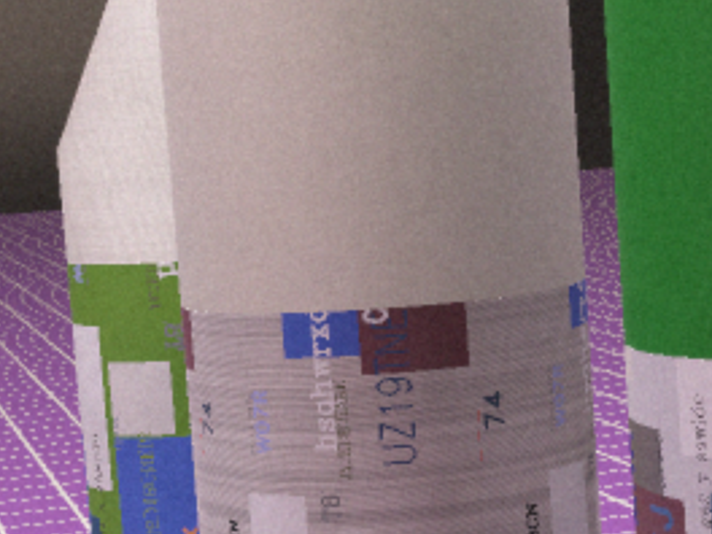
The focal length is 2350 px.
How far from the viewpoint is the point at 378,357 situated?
1.548ft

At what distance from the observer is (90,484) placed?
765 millimetres

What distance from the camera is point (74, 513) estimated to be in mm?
1181

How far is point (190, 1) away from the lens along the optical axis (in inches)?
19.07

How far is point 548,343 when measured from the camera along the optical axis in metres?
0.487

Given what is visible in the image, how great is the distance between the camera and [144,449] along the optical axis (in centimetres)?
74.3

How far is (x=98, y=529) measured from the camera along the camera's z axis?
0.763 meters
